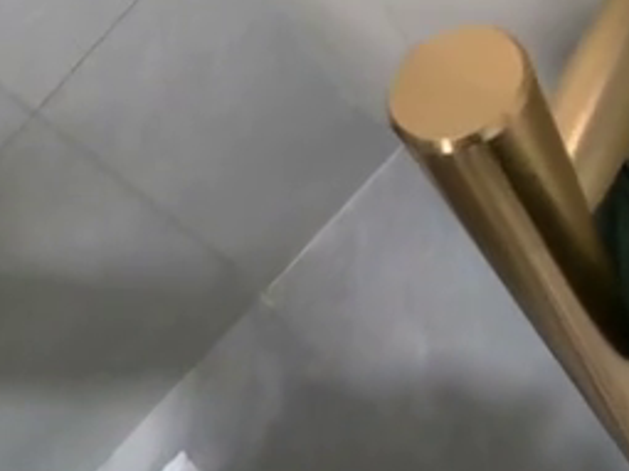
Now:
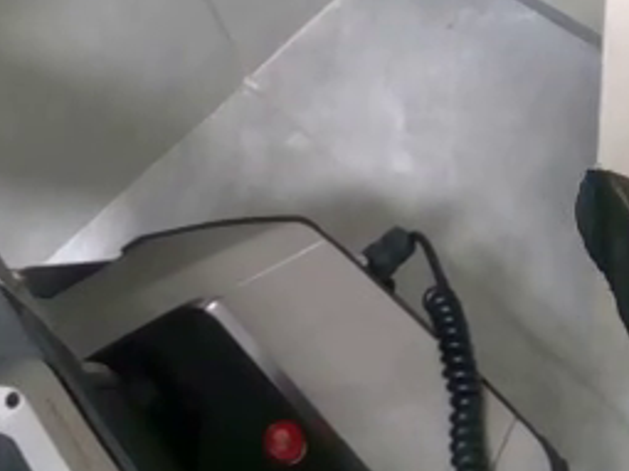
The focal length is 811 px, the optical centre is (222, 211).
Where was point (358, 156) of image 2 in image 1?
[446, 342]
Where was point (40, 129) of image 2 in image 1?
[101, 328]
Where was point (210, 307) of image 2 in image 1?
out of view
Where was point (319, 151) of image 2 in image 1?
[402, 333]
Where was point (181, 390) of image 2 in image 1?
out of view
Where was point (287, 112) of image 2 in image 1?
[366, 284]
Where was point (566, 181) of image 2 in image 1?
out of view
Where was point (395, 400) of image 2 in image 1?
out of view
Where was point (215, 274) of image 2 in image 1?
out of view
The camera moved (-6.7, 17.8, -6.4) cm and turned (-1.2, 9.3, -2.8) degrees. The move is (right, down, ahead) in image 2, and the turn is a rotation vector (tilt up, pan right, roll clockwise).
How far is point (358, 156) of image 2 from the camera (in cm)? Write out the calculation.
In image 1: (446, 342)
Lens distortion: small
With the camera's turn undone = (446, 342) rotated by (1.2, -9.3, 2.8) degrees = (303, 328)
Disparity in y = 328 - 156 = 172 px
Pixels from centre = 328 - 211 = 117 px
Depth = (focal length * move down - pixels from centre * move ahead) / disparity = (811 * 17.8 - 117 * (-6.4)) / 172 = (14435.8 - (-748.8)) / 172 = 15184.6 / 172 = 88.3 cm
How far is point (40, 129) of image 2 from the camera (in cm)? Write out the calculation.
In image 1: (101, 328)
Lens distortion: small
With the camera's turn undone = (101, 328) rotated by (1.2, -9.3, 2.8) degrees = (-43, 305)
Disparity in y = 305 - 129 = 176 px
Pixels from centre = 305 - 211 = 94 px
Depth = (focal length * move down - pixels from centre * move ahead) / disparity = (811 * 17.8 - 94 * (-6.4)) / 176 = (14435.8 - (-601.6)) / 176 = 15037.4 / 176 = 85.4 cm
